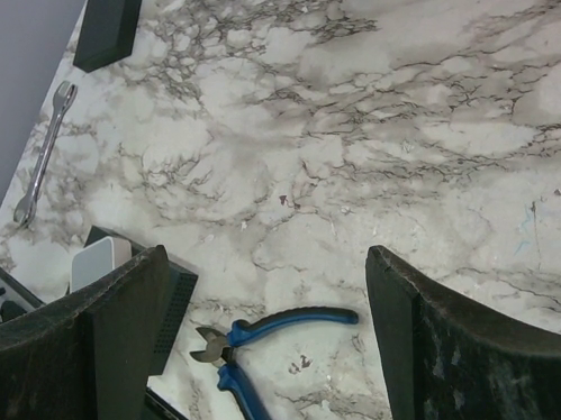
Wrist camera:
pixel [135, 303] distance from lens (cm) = 11.8
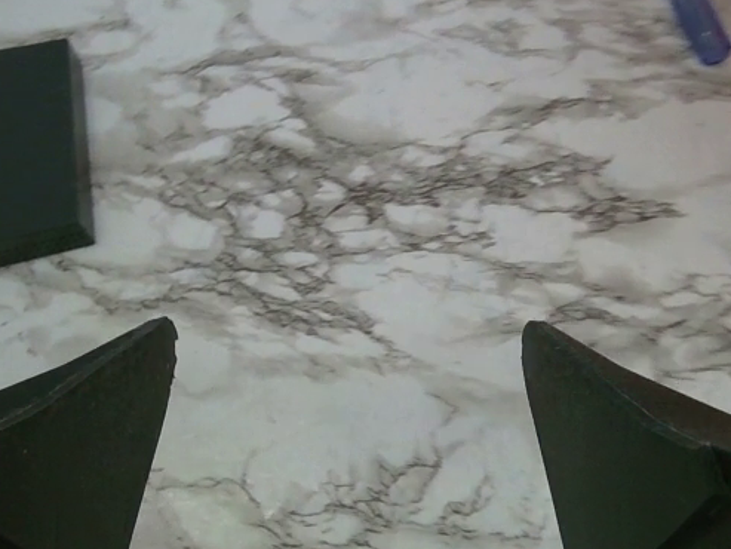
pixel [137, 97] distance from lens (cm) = 40.2
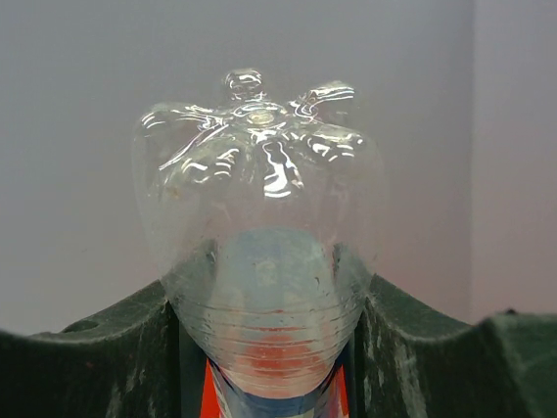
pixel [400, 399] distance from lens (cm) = 6.1
